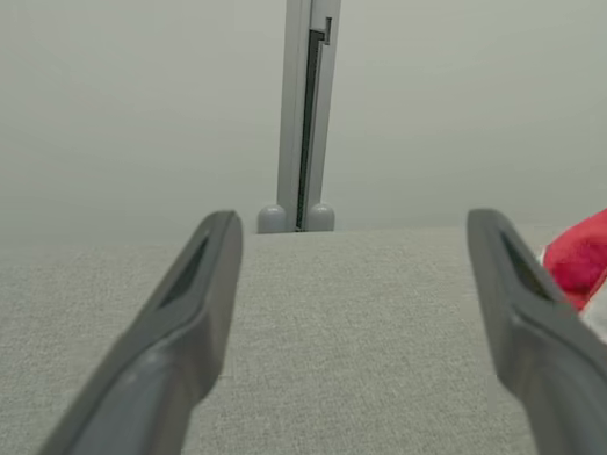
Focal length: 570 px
Input: The spot at pixel (28, 136) — depth, in metres?
Output: 0.712 m
Input: The spot at pixel (378, 431) — depth, in metres?
Output: 0.279 m
Input: The spot at pixel (373, 192) — depth, in metres?
Output: 0.839 m
Input: The spot at pixel (286, 170) — depth, in metres?
Output: 0.801 m
Input: The spot at pixel (445, 134) — depth, in metres?
Output: 0.813 m
Input: The spot at pixel (576, 153) — depth, in metres?
Output: 0.865 m
Input: Report the depth value at the spot at pixel (573, 190). Answer in metres.
Output: 0.899 m
Input: Estimate the real-world distance between the spot at pixel (573, 190) and the spot at pixel (576, 153). Answer in metres.
Output: 0.068 m
